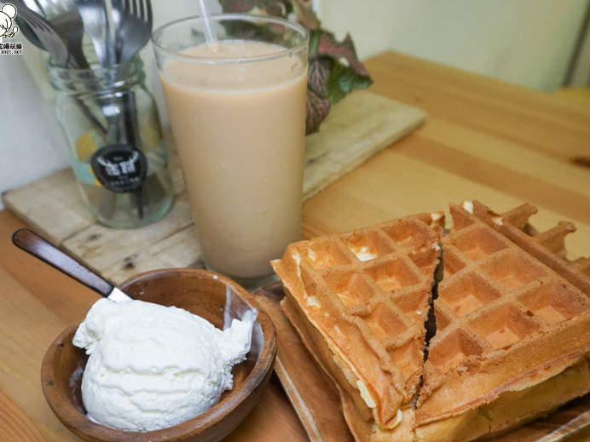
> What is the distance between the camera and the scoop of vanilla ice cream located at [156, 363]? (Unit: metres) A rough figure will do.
Around 0.29m.
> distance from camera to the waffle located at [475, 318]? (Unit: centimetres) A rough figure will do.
The depth is 32cm.
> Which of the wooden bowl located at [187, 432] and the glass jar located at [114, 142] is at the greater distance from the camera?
The glass jar is farther.
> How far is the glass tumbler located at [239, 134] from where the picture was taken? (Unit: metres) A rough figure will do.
Maybe 0.35m.
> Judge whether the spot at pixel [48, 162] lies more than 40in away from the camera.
No.
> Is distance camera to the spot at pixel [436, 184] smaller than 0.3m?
No.
